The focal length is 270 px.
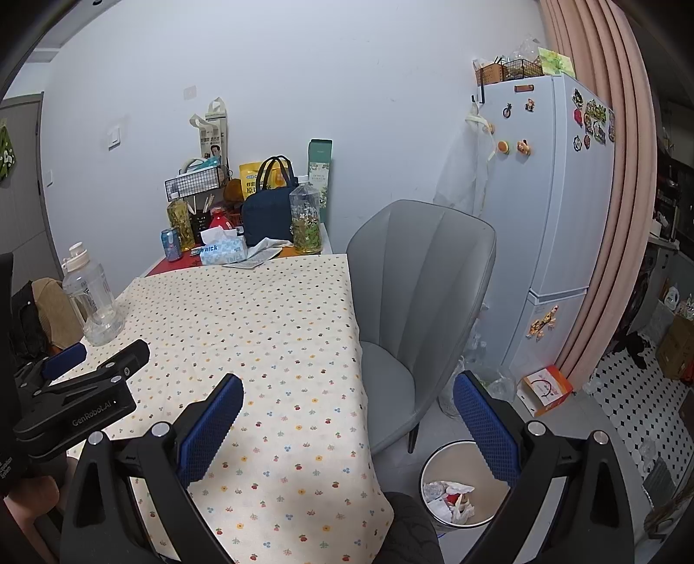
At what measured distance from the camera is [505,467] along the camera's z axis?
6.1cm

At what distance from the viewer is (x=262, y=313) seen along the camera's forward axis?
516 millimetres

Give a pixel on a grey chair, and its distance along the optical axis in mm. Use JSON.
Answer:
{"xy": [417, 304], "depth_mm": 725}

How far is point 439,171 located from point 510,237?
0.451 meters

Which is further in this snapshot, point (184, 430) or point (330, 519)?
point (330, 519)

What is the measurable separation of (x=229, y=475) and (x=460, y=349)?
1.629 ft

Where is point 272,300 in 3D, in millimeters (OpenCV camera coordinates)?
(-160, 7, 558)

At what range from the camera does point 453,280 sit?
596mm

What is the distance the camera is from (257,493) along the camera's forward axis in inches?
8.67

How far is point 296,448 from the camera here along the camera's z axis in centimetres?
27.5

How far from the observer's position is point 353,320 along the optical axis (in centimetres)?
51.5

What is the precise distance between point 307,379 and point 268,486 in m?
0.170

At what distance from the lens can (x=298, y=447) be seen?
27.7cm

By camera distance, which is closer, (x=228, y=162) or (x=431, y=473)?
(x=431, y=473)

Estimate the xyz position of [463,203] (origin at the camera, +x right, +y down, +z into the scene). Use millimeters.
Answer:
(556, -448, 1127)

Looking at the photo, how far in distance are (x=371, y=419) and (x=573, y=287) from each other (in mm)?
1022

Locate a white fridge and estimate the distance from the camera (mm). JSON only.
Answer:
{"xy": [551, 195], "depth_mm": 673}

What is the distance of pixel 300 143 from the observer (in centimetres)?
98.2

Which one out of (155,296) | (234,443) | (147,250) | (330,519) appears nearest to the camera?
(330,519)

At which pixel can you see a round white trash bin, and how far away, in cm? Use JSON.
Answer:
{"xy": [434, 469], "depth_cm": 60.1}
